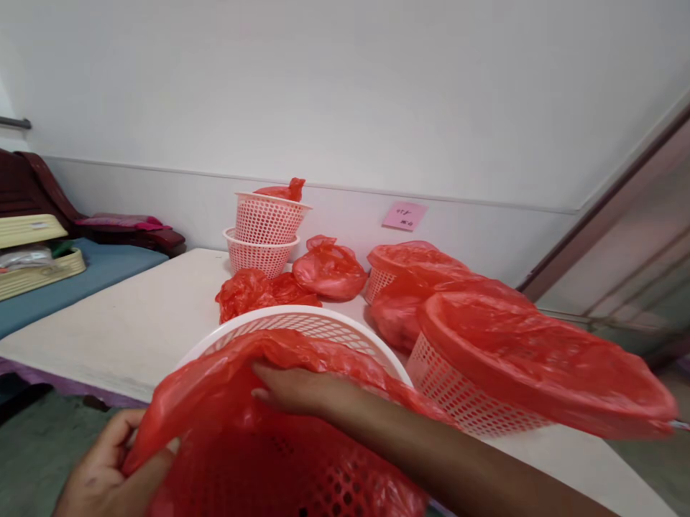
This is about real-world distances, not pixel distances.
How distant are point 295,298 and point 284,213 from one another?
0.382 meters

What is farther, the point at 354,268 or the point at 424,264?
the point at 354,268

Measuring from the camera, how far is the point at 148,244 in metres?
0.899

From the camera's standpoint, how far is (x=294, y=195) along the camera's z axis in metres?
0.788

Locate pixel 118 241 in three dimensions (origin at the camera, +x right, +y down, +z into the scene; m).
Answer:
(-1.116, -0.119, 0.875)

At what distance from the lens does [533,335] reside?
0.614 m

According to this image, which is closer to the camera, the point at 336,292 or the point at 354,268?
the point at 336,292

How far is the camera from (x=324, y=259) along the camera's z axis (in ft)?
2.841

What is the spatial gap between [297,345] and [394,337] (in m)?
0.489

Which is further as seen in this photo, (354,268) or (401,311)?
(354,268)

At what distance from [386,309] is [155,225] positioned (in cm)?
112.7

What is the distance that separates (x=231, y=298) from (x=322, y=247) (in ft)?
1.266

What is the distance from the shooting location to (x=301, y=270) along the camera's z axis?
85.6cm

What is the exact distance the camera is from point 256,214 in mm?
699

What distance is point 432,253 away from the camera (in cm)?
96.9

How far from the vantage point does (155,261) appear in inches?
33.49

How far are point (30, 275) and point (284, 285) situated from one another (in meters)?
0.838

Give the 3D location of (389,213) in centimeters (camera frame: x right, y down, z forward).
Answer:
(18.0, -25.8, 109.4)

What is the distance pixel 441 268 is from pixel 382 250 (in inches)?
10.78

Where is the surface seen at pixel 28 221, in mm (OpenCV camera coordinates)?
(-951, -155, 450)

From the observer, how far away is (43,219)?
0.492 metres
